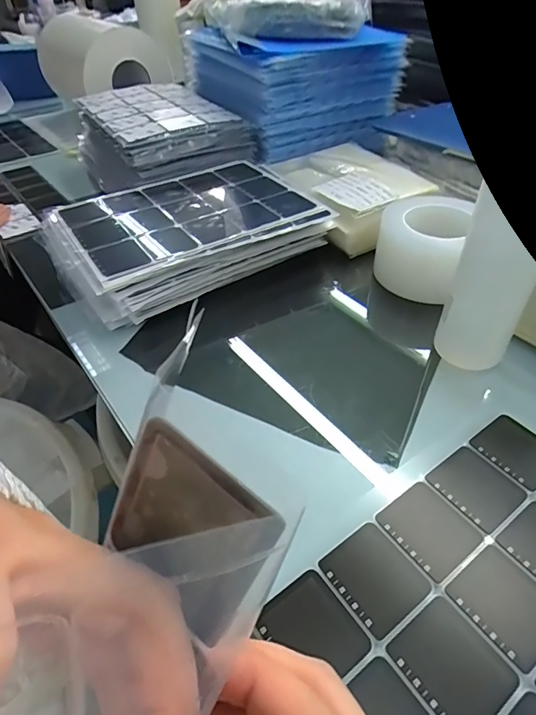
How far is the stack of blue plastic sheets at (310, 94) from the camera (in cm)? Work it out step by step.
Opposite edges: (196, 90), (400, 87)
Actual span ≈ 34.0 cm
Span in pixels = √((400 − 196)² + (90 − 87)²) = 204 px
Focal length ≈ 440 px
Distance = focal length × actual span ÷ span in pixels = 440 × 34.0 ÷ 204 = 73.3 cm
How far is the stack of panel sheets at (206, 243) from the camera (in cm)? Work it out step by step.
Opposite edges: (63, 279), (330, 209)
Actual span ≈ 34.4 cm
Span in pixels = √((330 − 63)² + (279 − 209)²) = 276 px
Distance = focal length × actual span ÷ span in pixels = 440 × 34.4 ÷ 276 = 54.8 cm
